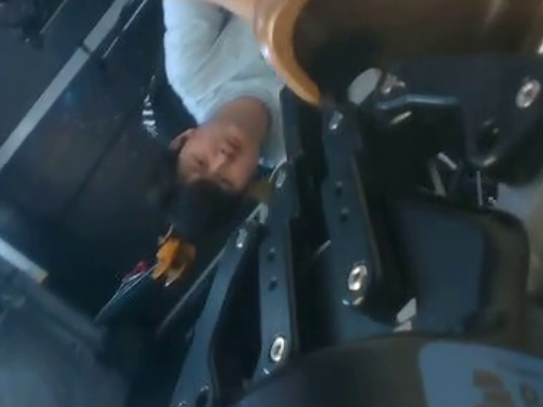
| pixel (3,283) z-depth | 15.6 ft. |
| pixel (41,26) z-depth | 13.4 ft. |
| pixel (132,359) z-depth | 17.5 ft. |
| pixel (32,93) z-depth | 15.4 ft. |
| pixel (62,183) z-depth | 16.4 ft. |
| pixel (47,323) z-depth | 16.5 ft. |
